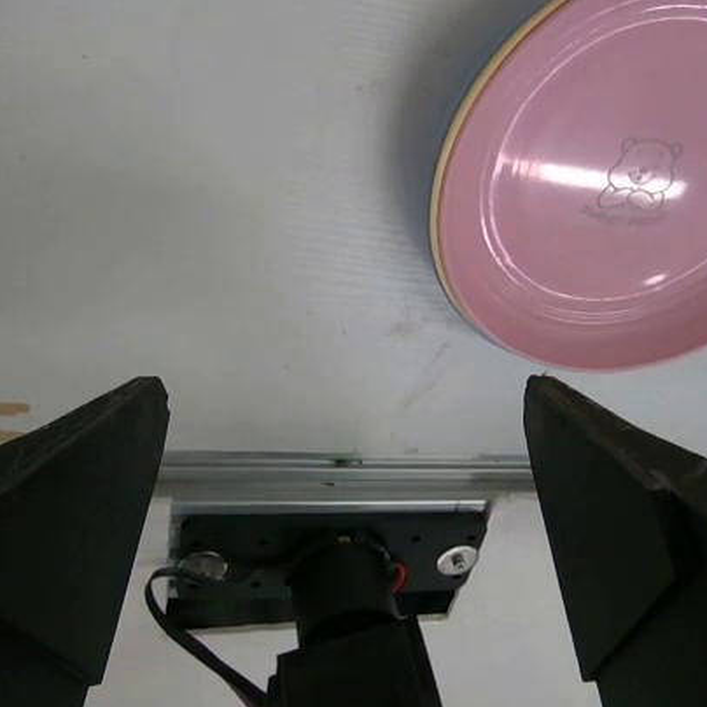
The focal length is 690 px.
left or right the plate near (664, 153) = right
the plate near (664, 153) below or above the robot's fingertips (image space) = above
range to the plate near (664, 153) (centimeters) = 31.5
